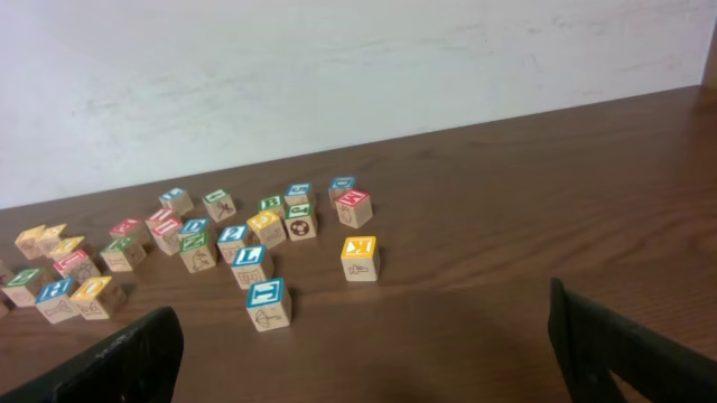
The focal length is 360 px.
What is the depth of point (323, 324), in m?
0.310
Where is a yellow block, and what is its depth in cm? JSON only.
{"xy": [360, 245], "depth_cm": 34.1}
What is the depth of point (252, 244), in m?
0.403
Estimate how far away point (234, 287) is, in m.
0.369
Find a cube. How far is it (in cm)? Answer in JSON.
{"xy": [354, 208], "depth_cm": 40.4}
